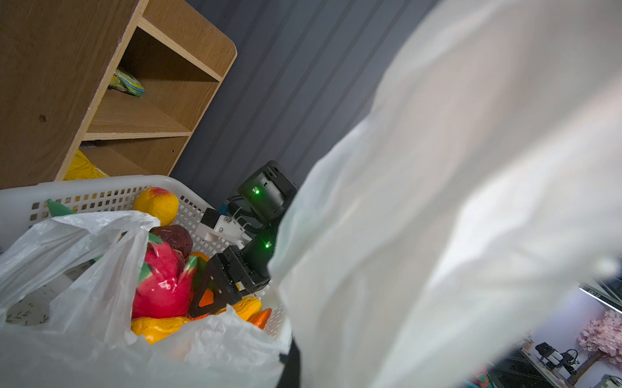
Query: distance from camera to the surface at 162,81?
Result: It's about 0.528 m away.
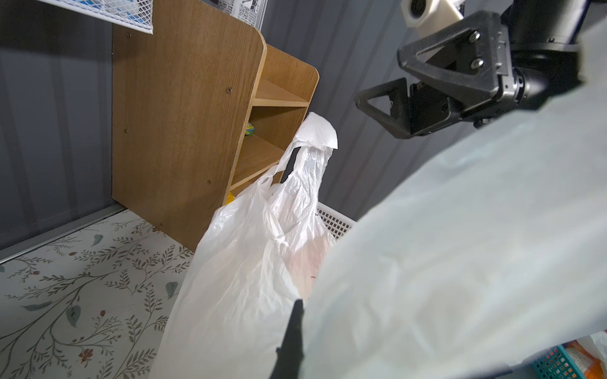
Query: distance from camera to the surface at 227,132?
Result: It's about 0.340 m away.
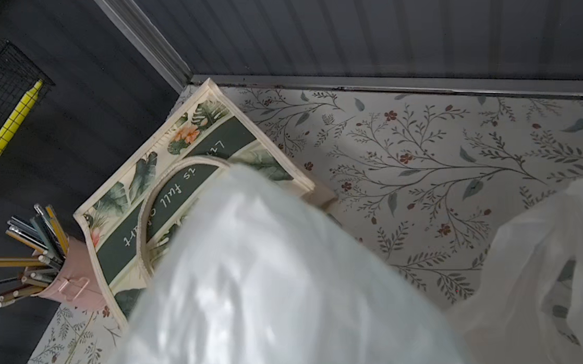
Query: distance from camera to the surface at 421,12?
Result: It's about 0.472 m away.
